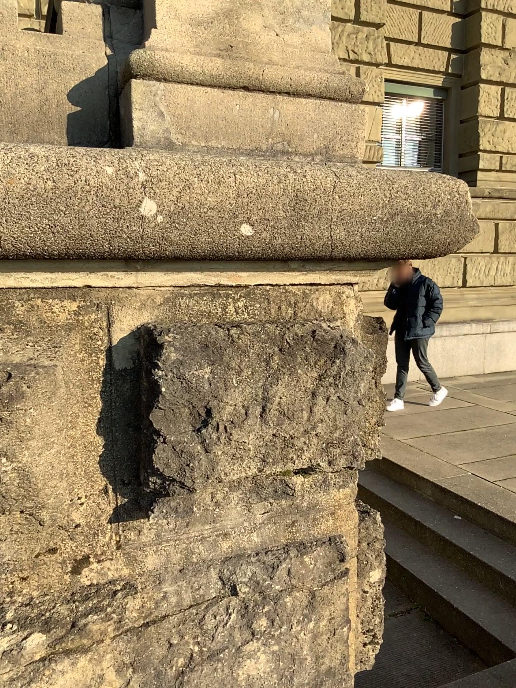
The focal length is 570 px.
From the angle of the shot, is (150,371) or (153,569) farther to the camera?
(153,569)

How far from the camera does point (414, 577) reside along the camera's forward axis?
3664mm

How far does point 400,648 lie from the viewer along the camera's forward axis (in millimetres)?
3146

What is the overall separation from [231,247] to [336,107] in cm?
37

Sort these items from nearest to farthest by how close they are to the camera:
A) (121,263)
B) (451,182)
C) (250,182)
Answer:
1. (250,182)
2. (121,263)
3. (451,182)

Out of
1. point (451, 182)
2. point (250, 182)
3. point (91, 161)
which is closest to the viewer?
point (91, 161)

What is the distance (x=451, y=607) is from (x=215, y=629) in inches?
111

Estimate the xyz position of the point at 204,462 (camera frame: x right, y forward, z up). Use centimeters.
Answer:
(-8, 89, -20)

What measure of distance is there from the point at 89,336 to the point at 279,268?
13.7 inches

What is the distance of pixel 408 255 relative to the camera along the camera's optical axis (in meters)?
0.95

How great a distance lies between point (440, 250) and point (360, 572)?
2.31 feet

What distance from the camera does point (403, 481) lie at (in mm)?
4562

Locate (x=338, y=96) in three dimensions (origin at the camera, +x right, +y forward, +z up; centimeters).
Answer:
(14, 101, 42)

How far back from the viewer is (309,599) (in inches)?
41.5

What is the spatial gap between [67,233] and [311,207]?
13.8 inches

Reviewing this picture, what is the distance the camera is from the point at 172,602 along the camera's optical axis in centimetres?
95

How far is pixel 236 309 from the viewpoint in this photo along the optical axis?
96 cm

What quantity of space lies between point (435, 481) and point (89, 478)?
12.6 feet

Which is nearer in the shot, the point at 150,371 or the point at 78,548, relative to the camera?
the point at 150,371

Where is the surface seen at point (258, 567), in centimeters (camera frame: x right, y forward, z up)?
(0, 103, -41)

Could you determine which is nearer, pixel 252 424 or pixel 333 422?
pixel 252 424

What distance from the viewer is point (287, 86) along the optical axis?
98cm

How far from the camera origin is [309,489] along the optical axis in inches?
40.0
